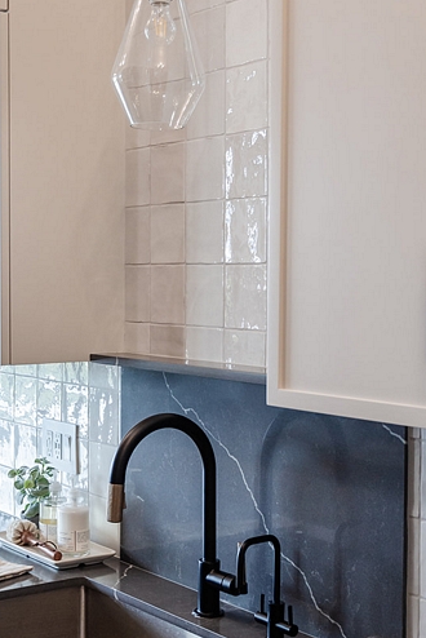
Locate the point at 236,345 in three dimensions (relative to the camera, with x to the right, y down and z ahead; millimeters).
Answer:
(44, 49, 1898)

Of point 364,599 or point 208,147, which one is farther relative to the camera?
point 208,147

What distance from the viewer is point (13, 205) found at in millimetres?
1978

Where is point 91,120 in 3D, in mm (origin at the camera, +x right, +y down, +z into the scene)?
(-250, -405, 2088)

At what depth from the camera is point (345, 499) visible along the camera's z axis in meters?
1.65

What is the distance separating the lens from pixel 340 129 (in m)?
1.27

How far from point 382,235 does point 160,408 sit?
3.06 ft

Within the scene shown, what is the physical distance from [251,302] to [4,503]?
3.61ft

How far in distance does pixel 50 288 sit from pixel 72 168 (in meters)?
0.25

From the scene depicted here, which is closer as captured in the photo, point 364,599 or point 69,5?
point 364,599

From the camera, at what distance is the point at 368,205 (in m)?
1.23

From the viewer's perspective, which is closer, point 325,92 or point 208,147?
point 325,92

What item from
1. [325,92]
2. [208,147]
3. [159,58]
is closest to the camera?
[325,92]

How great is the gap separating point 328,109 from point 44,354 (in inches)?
37.3

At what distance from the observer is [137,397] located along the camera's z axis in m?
2.12

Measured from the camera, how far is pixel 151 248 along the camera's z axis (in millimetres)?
2098

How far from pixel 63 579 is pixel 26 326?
1.69 ft

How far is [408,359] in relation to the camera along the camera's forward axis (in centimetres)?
119

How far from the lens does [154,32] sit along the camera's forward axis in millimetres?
1527

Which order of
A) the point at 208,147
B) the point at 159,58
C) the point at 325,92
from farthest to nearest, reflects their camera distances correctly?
the point at 208,147
the point at 159,58
the point at 325,92

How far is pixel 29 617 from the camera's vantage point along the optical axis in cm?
202

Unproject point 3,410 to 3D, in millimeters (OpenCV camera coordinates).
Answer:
(-542, 235, 2630)

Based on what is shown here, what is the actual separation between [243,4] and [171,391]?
744 millimetres
